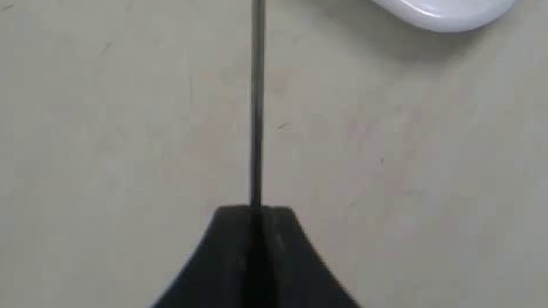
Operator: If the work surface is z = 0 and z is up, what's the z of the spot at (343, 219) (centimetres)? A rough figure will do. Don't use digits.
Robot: zero centimetres
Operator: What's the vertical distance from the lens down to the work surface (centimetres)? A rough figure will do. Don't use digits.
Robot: twenty-four centimetres
